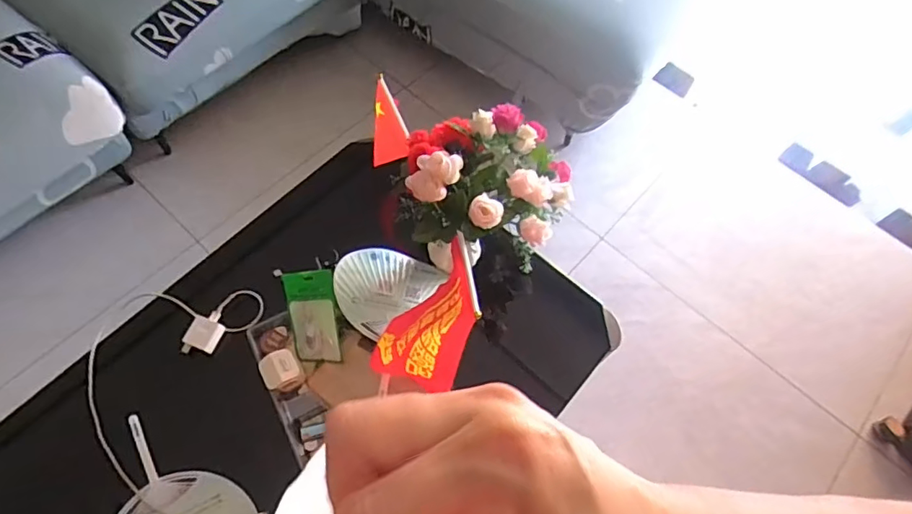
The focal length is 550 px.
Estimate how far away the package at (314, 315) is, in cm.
92.9
